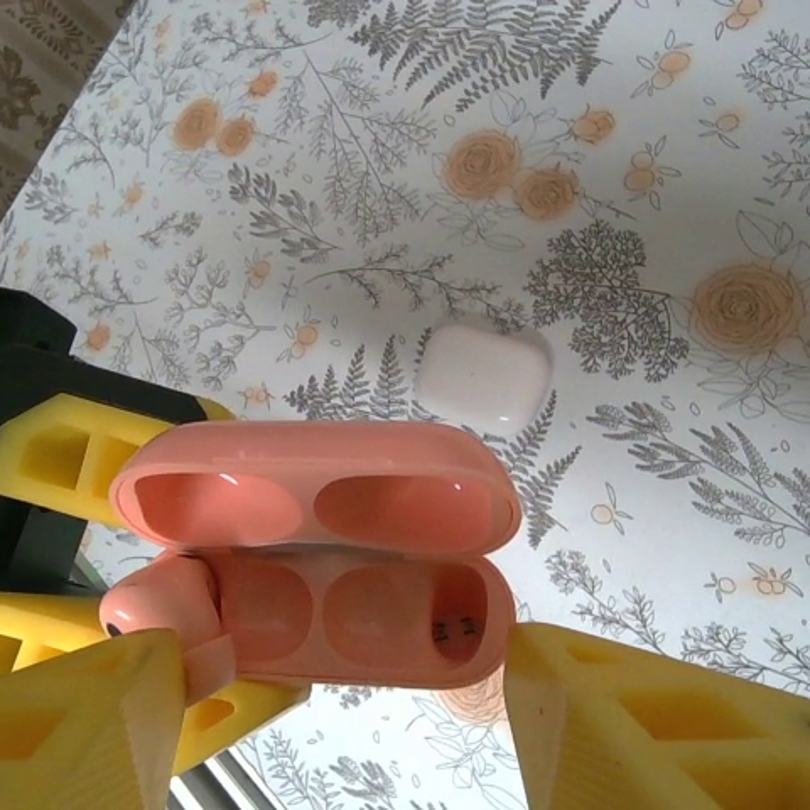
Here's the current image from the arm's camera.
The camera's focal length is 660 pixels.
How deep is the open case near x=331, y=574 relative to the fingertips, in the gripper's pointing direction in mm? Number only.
13
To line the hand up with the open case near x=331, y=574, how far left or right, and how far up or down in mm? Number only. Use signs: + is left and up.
(+2, +4)
